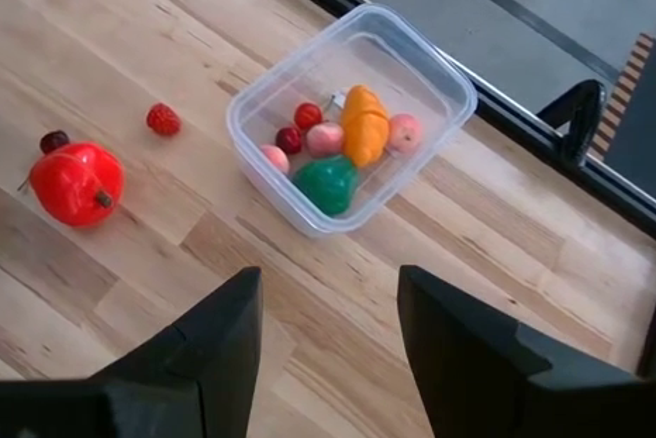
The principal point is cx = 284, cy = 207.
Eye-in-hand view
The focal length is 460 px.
where's the small red berry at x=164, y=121 relative to the fingertips? xyz in m, axes x right, y down, z forward

-0.115, -0.086, 0.258

